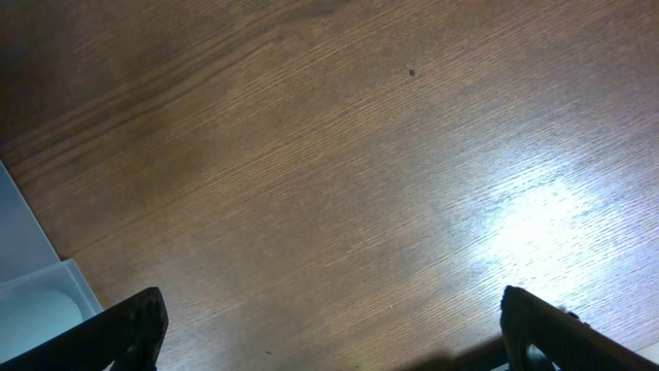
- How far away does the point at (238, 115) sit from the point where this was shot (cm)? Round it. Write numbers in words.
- twenty-seven centimetres
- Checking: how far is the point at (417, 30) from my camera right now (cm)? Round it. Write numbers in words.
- twenty-six centimetres
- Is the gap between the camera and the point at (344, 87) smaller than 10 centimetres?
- nope
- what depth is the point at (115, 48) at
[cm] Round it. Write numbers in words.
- twenty-six centimetres
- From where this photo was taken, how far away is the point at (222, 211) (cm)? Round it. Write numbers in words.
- twenty-eight centimetres
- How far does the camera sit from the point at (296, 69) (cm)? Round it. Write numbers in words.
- twenty-six centimetres
